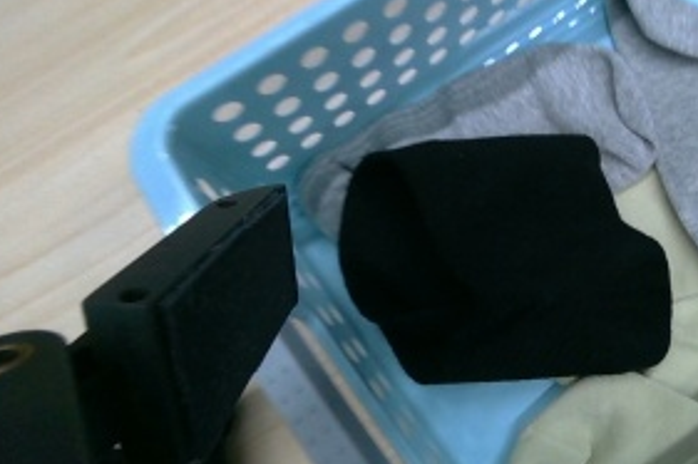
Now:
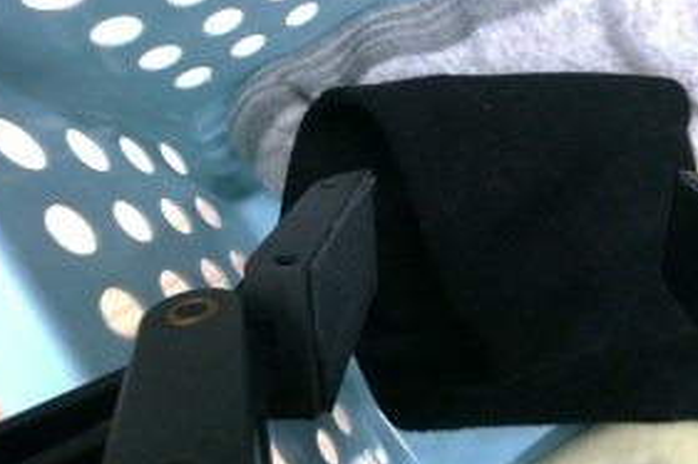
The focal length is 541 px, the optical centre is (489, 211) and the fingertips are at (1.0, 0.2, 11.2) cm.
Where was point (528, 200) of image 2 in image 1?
[492, 210]
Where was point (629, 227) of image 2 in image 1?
[564, 228]
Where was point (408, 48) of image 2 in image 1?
[412, 133]
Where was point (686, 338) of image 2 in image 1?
[615, 301]
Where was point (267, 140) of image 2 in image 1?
[324, 198]
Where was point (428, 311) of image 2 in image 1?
[435, 291]
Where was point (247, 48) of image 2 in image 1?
[311, 142]
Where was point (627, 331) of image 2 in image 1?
[568, 293]
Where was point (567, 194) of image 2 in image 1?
[518, 207]
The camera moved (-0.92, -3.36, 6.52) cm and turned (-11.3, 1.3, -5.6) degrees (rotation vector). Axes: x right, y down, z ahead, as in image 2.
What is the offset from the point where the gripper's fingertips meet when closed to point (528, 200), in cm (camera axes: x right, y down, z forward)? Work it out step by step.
Same point in image 1: (492, 210)
Lens distortion: small
Without the rotation = (492, 210) rotated by (11.3, -1.3, 5.6) degrees = (485, 102)
Parallax in y = 102 - 200 = -98 px
Pixels from centre = 102 - 211 = -109 px
Depth = (focal length × move down - pixels from centre × move ahead) / parallax = (541 × (-3.36) - (-109) × 6.52) / (-98) = (-1817.76 - (-710.68)) / (-98) = -1107.08 / (-98) = 11.3 cm
Right of the camera = (x - centre x) × depth / focal length = (528 - 489) × 11.3 / 541 = 0.8 cm
Down from the camera = (y - centre y) × depth / focal length = (200 - 211) × 11.3 / 541 = -0.2 cm
Offset = (right, down, depth) - fingertips = (0.8, -0.2, 11.3) - (1.0, 0.2, 11.2) = (-0.2, -0.4, 0.1) cm
Is that point where the fingertips would close? yes
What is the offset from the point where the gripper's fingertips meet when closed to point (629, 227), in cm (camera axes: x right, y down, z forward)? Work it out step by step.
Same point in image 1: (564, 228)
Lens distortion: small
Without the rotation = (564, 228) rotated by (11.3, -1.3, 5.6) degrees = (556, 128)
Parallax in y = 128 - 227 = -99 px
Pixels from centre = 128 - 211 = -83 px
Depth = (focal length × move down - pixels from centre × move ahead) / parallax = (541 × (-3.36) - (-83) × 6.52) / (-99) = (-1817.76 - (-541.16)) / (-99) = -1276.6 / (-99) = 12.9 cm
Right of the camera = (x - centre x) × depth / focal length = (629 - 489) × 12.9 / 541 = 3.3 cm
Down from the camera = (y - centre y) × depth / focal length = (227 - 211) × 12.9 / 541 = 0.4 cm
Offset = (right, down, depth) - fingertips = (3.3, 0.4, 12.9) - (1.0, 0.2, 11.2) = (2.3, 0.2, 1.7) cm
Is that point where the fingertips would close? no
